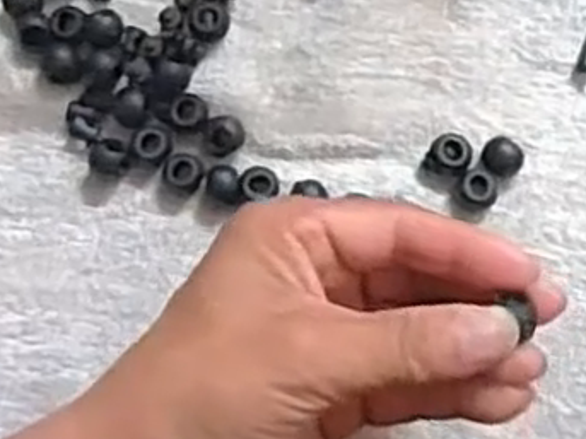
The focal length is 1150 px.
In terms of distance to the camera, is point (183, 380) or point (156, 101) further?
point (156, 101)

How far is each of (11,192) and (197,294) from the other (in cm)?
12.1

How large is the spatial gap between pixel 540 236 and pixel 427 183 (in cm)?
4.6

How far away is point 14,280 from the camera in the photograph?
42.3 cm

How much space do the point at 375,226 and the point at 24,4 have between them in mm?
173

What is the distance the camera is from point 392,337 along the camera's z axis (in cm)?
32.4

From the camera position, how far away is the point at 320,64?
0.44 metres

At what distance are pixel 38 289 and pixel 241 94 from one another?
104 mm

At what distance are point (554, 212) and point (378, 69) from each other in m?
0.09

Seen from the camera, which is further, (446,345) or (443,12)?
(443,12)

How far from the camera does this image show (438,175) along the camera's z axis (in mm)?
431

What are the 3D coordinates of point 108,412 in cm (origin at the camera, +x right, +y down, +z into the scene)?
(-5.1, 5.3, 32.3)

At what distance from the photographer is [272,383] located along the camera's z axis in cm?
31.4

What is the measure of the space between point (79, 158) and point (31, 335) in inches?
2.66

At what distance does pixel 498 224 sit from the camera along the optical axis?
0.43 metres

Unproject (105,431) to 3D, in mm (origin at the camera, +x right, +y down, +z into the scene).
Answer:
(-52, 58, 322)

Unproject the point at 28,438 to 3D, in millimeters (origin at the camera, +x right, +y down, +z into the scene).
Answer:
(-76, 62, 332)

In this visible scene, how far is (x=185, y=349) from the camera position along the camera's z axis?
324 millimetres

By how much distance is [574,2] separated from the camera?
1.449 ft

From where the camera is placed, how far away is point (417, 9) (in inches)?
17.38

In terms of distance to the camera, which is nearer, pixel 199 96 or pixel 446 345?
pixel 446 345
